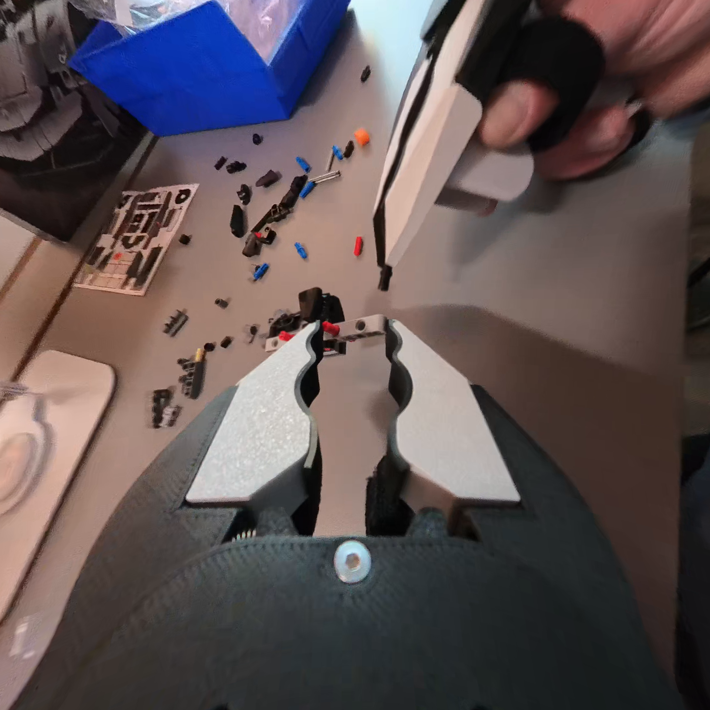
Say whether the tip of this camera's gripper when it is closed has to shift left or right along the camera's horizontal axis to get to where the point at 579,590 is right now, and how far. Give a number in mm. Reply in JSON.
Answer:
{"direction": "right", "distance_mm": 37}

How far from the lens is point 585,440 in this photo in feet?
0.46

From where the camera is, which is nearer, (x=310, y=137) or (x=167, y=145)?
(x=310, y=137)

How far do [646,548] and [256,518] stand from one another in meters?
0.16

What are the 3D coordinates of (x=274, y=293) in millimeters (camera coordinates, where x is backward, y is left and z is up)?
(-248, 67, 51)

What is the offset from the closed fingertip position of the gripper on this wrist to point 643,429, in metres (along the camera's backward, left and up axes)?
(0.017, -0.130, -0.049)

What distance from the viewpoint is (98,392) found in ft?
0.93

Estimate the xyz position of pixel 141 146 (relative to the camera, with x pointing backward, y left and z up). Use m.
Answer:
(-0.457, 0.327, 0.320)

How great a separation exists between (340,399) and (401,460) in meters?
0.13

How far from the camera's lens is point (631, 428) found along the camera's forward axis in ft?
0.45

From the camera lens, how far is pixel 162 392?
247 millimetres

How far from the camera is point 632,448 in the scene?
13.4 cm

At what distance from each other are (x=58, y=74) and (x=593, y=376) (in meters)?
0.65

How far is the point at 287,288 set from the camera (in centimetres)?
24.5

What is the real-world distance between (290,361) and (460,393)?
0.06 meters

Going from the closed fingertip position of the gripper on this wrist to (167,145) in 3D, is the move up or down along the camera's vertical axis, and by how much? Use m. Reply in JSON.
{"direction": "up", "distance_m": 0.281}

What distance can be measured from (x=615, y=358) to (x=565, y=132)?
105mm

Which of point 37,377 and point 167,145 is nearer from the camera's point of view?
point 37,377

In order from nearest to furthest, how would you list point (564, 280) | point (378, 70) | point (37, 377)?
1. point (564, 280)
2. point (378, 70)
3. point (37, 377)

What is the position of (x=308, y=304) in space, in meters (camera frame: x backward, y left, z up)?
(-0.158, 0.024, 0.027)

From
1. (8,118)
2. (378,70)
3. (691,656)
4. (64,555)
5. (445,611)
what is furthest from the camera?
(8,118)

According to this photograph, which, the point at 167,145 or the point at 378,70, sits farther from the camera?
the point at 167,145

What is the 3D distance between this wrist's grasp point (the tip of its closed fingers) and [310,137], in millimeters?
257

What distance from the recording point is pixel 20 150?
37.2 centimetres

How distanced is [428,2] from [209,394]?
44.0 centimetres

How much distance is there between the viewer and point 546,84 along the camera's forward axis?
0.11 metres

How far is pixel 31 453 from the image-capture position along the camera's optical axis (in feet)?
0.91
